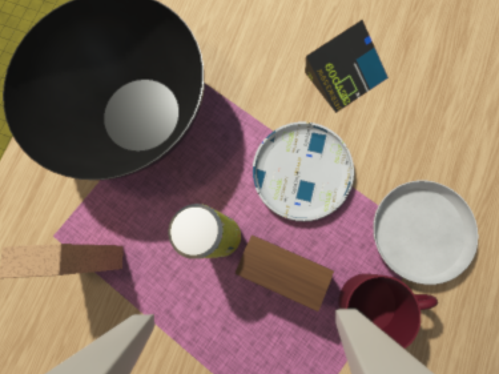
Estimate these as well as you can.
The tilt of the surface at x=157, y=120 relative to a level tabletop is 0°.
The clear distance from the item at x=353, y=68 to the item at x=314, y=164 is 34mm.
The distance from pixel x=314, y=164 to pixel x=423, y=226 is 163mm.
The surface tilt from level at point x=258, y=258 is 0°.
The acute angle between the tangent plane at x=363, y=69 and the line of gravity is 59°.
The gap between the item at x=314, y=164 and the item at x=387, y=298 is 83mm.
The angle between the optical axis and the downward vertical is 12°.
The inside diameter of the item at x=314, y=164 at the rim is 127mm.
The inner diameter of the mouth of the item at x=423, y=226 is 125mm.
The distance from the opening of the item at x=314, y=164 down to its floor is 13mm.
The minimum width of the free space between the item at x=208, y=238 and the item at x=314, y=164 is 45mm.
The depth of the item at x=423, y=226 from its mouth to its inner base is 19mm.
